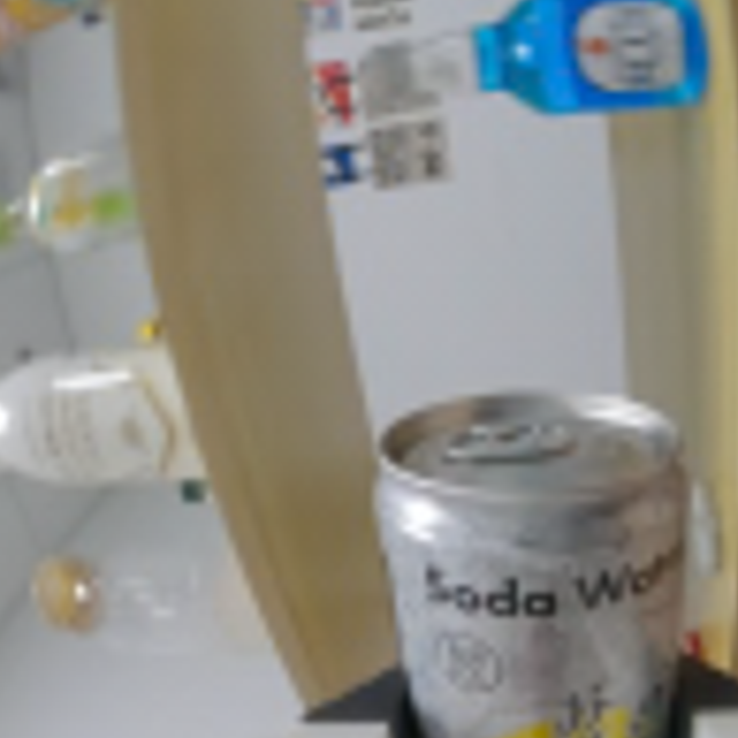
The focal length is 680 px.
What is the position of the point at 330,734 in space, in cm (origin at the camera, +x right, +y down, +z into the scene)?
(-0.9, 5.7, 9.4)

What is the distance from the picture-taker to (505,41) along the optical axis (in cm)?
17.3

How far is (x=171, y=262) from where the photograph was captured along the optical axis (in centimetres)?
18.6

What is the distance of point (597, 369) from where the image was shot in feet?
6.77

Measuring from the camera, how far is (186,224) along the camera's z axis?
19.2cm

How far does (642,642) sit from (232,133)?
213 millimetres

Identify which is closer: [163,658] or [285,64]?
[285,64]

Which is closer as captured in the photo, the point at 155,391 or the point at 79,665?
the point at 155,391

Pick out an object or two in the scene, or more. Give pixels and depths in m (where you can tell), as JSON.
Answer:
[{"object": "soda water can", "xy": [536, 620]}, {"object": "blue-labelled bottle", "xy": [582, 49], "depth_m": 0.161}]

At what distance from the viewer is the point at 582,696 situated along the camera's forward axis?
0.09 meters

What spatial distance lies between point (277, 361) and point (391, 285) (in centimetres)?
184.2

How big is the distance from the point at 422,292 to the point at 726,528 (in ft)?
6.21

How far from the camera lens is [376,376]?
2202 mm

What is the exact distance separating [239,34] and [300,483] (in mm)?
182

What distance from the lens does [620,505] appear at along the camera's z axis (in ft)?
0.26

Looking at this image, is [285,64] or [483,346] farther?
[483,346]

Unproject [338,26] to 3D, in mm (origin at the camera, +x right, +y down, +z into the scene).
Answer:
(-135, -1022, 1827)

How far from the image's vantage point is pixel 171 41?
0.595 feet
